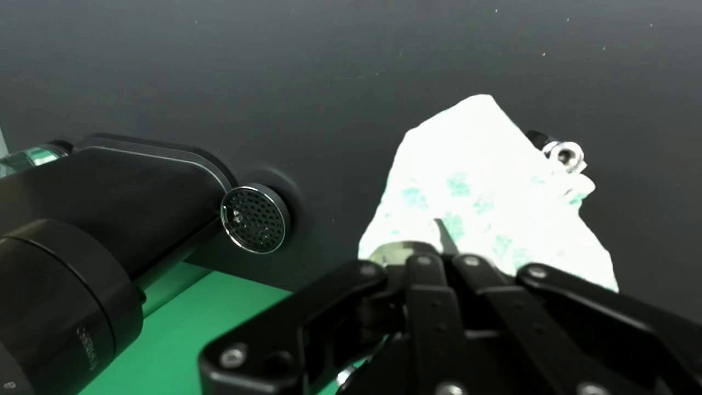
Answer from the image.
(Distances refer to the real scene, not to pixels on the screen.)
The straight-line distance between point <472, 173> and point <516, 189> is 1.9 cm.
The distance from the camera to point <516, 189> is 16.3 cm.
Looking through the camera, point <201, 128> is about 49.7 cm away.
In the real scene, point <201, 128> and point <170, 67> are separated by 7.6 cm, point to point.
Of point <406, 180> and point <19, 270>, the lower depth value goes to point <406, 180>.
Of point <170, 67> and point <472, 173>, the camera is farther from point <170, 67>.
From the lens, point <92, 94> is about 52.7 cm away.
